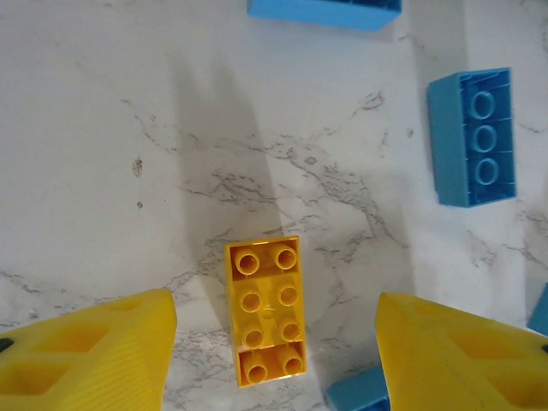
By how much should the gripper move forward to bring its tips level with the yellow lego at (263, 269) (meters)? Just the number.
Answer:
0.043
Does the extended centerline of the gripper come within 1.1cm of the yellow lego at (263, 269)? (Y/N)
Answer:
N
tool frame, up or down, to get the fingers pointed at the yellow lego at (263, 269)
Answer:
down
